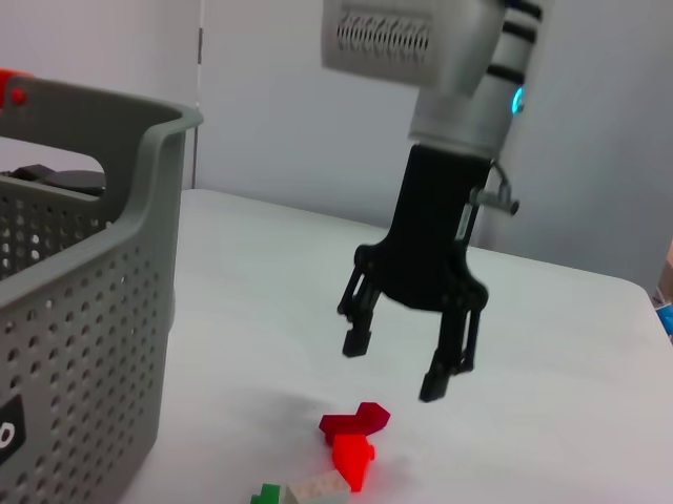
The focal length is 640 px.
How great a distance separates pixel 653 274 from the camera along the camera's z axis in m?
0.836

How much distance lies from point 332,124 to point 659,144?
0.397 metres

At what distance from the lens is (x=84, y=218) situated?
378mm

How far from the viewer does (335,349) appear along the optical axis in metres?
0.517

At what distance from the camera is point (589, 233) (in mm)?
830

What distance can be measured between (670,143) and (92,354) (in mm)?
739

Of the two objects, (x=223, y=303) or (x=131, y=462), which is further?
(x=223, y=303)

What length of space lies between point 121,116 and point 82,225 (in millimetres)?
73

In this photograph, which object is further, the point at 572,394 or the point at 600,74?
the point at 600,74

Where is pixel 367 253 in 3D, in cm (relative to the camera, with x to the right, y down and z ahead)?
(2.3, -0.2, 37.9)

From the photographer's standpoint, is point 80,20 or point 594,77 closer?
point 80,20

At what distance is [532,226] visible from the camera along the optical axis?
83.8 cm

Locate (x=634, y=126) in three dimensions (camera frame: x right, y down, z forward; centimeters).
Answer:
(36.5, -15.6, 77.4)

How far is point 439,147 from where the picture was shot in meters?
0.328

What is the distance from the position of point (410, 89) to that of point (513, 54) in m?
0.503

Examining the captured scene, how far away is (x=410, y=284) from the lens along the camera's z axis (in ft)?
1.159

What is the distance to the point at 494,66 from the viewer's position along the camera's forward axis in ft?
1.014
